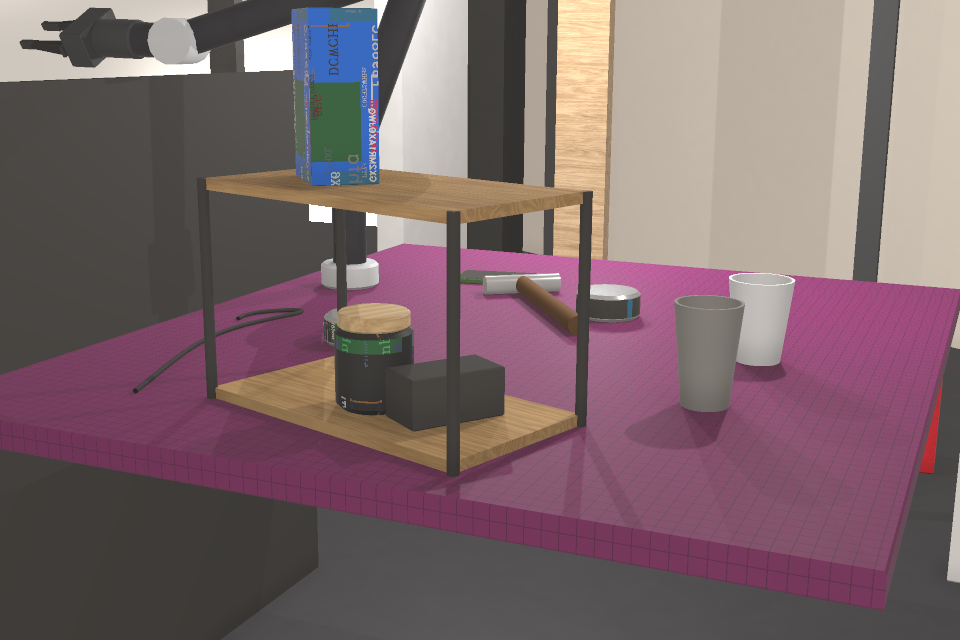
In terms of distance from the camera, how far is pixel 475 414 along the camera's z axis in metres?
1.134

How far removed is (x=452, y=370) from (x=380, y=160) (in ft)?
7.168

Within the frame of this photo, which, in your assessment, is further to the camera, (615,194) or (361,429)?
(615,194)

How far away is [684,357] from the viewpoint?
120.0cm

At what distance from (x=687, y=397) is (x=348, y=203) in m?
0.398

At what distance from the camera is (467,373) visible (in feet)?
3.676

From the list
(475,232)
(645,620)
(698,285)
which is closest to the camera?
(698,285)

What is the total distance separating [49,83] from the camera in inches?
63.63

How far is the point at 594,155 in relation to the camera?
10.492ft

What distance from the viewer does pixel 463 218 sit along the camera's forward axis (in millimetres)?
987

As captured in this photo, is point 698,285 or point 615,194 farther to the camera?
point 615,194

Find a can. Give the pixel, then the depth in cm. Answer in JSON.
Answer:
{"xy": [613, 303], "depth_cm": 156.9}

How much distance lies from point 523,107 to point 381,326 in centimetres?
301.7

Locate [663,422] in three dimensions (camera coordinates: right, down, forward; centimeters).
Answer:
(17.7, 9.9, 117.0)

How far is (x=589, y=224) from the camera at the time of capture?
111.1cm

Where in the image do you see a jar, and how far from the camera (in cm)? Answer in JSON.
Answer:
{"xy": [369, 353], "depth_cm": 113.0}

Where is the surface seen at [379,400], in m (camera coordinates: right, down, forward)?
(-0.095, 0.076, 1.142)

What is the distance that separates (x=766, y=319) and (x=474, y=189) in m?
0.420

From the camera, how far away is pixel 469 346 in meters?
1.452
